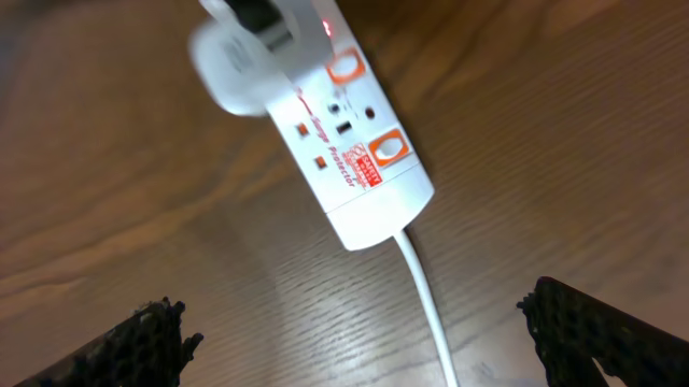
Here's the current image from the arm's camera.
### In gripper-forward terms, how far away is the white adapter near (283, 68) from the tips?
10.9 cm

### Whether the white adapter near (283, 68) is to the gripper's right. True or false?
false

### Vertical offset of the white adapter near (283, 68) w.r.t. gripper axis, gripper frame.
5.5 cm up

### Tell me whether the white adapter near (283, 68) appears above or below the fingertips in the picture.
above

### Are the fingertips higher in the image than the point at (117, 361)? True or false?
true

